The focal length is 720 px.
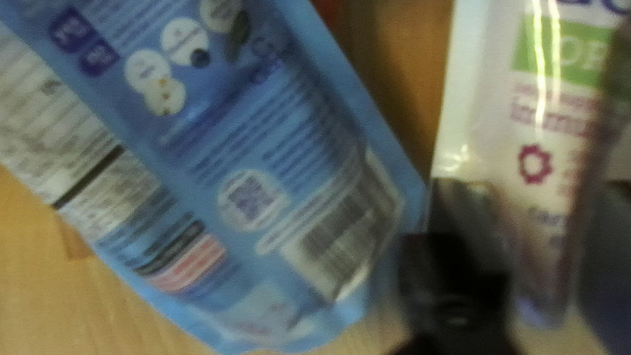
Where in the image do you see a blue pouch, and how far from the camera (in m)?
[154,121], 0.139 m

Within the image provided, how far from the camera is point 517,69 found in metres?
0.151

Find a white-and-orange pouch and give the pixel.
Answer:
(550,93)

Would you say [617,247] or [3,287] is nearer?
[617,247]

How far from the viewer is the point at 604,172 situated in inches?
6.29

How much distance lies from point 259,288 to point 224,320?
12 millimetres

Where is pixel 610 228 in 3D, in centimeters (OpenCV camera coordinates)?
(6.2, 1.1, 15.7)

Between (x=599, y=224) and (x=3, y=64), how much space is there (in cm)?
12.6

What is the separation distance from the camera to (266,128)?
0.478 feet

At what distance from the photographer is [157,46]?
0.134m

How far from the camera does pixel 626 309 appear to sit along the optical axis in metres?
0.149

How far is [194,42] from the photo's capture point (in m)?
0.137

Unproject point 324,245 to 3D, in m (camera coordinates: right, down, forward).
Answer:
(0.002, 0.014, 0.153)

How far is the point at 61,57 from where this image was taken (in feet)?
0.429

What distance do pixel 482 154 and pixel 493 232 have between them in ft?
0.057

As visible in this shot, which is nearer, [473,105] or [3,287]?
[473,105]

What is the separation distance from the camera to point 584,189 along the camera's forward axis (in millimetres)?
153

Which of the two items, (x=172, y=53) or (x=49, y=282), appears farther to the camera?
(x=49, y=282)

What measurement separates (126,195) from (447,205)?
0.069m
